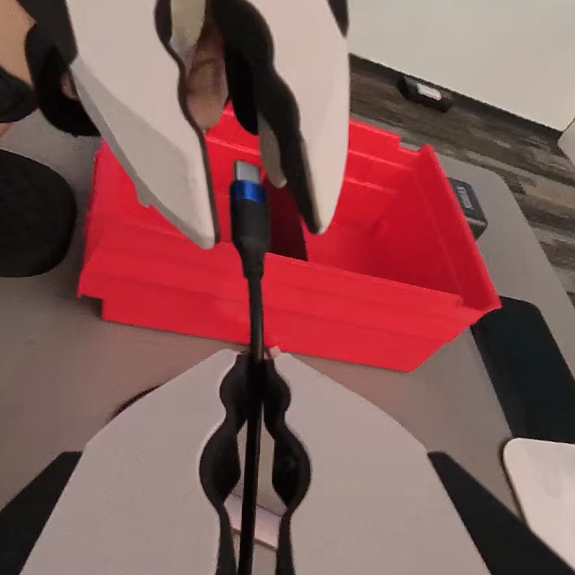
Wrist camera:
In terms of distance from the camera, by what margin does the spot at pixel column 219, row 252 exceed the spot at pixel column 291, row 545?
=> approximately 286 millimetres
At what distance from the camera does the spot at pixel column 529, row 104 appear?
=> approximately 3425 millimetres
Depth of the spot at pixel column 512, row 164 from the viewer?
=> approximately 3085 millimetres
How much deeper does the spot at pixel column 329, row 64 sit in the image than the spot at pixel column 527, row 543?
=> approximately 95 millimetres
Give me the depth of the spot at pixel column 350, row 146.
=> approximately 560 millimetres
